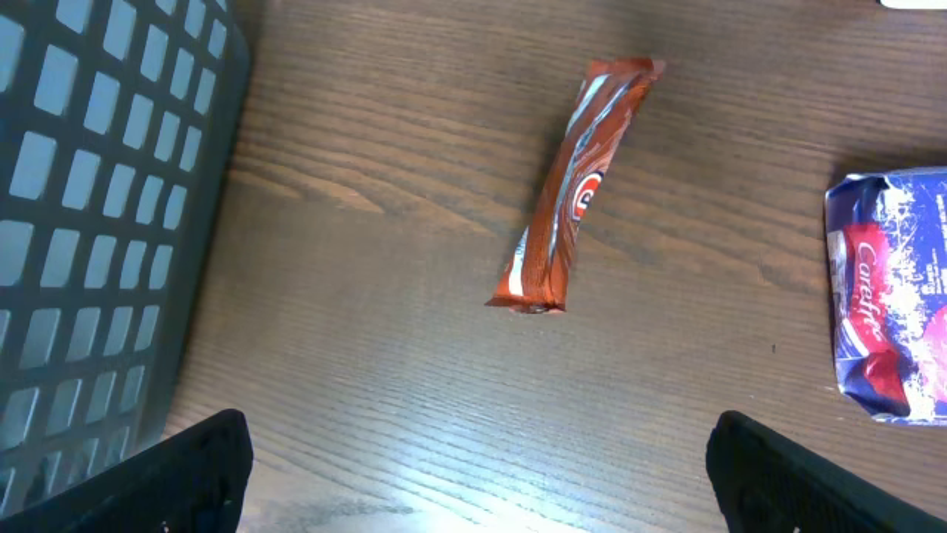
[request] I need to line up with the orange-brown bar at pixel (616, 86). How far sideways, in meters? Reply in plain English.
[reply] In the left-right direction, the orange-brown bar at pixel (616, 86) is displaced from the claw by 0.084 meters right.
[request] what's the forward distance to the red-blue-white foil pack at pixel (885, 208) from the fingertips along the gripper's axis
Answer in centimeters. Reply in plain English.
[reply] Along the gripper's pointing direction, the red-blue-white foil pack at pixel (885, 208) lies ahead of the fingertips by 18.2 centimeters.
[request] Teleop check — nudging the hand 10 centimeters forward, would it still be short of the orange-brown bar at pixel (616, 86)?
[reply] yes
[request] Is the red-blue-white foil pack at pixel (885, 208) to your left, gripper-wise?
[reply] no
